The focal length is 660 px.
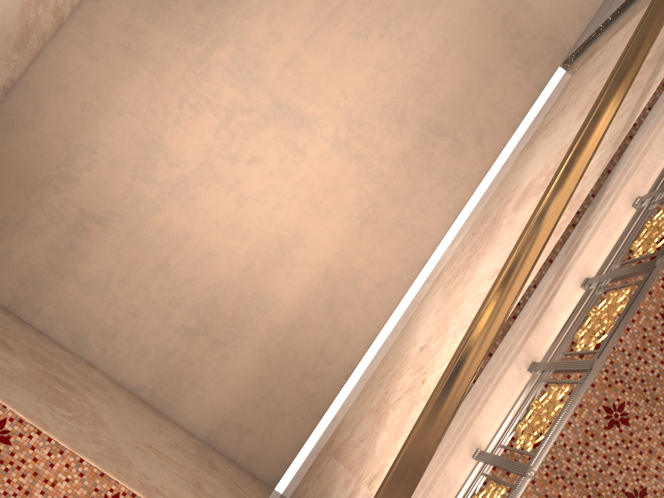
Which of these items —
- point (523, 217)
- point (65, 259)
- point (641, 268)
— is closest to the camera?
point (641, 268)

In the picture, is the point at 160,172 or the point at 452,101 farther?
the point at 452,101

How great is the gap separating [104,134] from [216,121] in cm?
99

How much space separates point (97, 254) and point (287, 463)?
2.49m

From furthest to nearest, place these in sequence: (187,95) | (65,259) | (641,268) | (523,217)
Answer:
(187,95), (65,259), (523,217), (641,268)

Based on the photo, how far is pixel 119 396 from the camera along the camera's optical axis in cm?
493

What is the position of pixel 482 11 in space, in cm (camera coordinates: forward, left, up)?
(673, -145, 227)

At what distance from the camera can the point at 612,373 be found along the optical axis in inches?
121

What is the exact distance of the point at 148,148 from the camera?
6048mm

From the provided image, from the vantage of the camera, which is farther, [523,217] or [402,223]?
[402,223]

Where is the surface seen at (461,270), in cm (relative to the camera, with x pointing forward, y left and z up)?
(487, -95, -16)

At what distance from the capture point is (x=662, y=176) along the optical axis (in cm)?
293

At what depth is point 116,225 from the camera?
5878 mm

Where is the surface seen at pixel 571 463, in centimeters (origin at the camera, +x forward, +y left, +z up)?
(297, -112, -100)

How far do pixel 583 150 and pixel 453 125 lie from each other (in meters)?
3.40

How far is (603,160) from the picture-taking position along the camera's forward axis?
11.2 ft

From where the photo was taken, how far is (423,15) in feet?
21.8

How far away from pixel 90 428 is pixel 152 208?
2.94 m

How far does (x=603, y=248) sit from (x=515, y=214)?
153 centimetres

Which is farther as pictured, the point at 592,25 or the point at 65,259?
the point at 592,25

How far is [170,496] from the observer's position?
304cm

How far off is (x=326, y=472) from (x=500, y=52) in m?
4.41

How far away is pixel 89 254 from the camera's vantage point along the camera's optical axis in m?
5.80
